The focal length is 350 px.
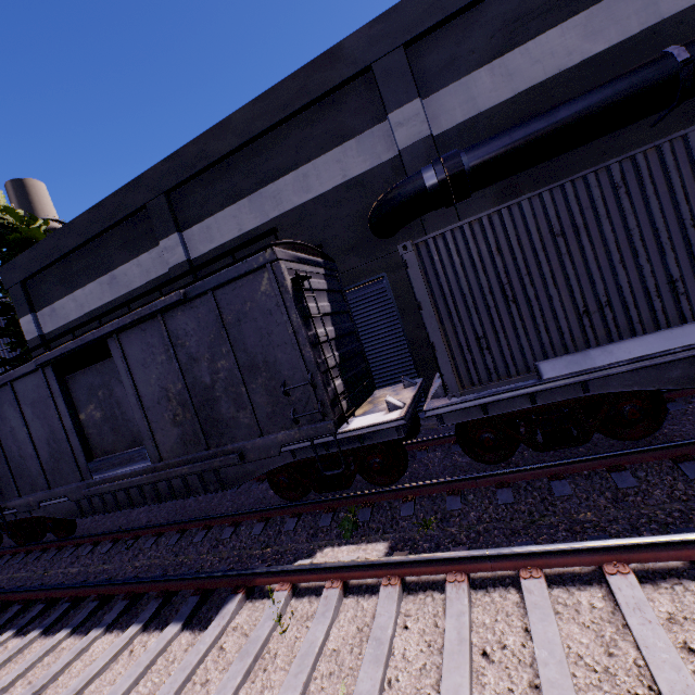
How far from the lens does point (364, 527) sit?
5.80 meters

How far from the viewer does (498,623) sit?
3309mm

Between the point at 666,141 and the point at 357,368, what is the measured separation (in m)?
6.09

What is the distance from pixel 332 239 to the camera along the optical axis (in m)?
10.9

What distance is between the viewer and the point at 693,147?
14.3ft

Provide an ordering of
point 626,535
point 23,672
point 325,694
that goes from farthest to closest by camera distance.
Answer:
point 23,672 > point 626,535 > point 325,694

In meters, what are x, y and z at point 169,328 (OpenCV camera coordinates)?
(-3.54, -0.38, 6.93)

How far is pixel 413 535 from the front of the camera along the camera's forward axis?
5.22 metres

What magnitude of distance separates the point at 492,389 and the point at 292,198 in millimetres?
8819

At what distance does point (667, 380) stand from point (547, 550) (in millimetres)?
3017

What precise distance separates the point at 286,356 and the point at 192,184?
9.52 meters

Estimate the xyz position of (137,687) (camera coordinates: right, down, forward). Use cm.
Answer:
(-241, 390, 398)

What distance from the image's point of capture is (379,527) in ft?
18.6

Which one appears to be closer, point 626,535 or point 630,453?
point 626,535

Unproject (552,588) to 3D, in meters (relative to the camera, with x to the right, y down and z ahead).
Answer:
(2.06, 2.42, 3.50)

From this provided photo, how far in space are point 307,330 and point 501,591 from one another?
4.52 metres

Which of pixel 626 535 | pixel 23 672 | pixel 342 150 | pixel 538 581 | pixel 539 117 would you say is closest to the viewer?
pixel 538 581

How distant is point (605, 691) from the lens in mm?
2541

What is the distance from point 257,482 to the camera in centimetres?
941

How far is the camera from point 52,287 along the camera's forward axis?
15.2 m

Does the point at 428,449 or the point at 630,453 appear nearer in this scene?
the point at 630,453

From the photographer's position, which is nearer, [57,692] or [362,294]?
[57,692]

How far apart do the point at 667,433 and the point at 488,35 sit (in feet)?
32.9
